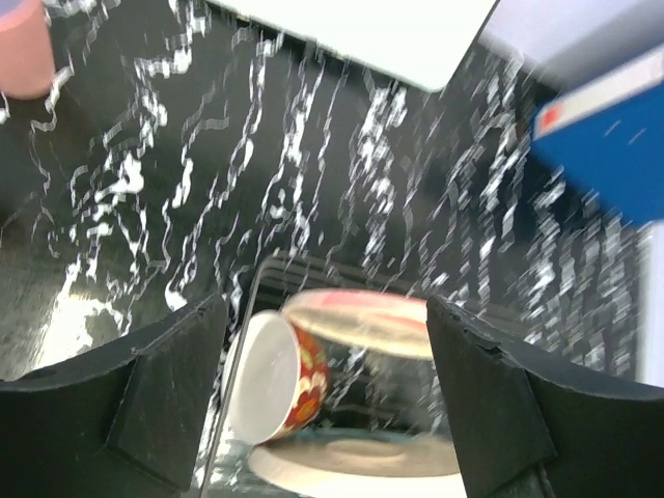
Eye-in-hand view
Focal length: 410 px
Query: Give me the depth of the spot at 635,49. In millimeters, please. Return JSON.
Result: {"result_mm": 616}
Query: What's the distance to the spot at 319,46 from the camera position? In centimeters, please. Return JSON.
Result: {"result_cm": 52.6}
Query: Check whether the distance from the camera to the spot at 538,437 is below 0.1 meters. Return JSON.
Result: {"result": true}
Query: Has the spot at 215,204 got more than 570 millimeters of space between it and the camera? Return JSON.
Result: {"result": false}
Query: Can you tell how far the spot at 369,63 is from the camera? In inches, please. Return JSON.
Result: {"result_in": 20.5}
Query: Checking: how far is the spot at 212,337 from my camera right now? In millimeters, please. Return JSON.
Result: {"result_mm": 132}
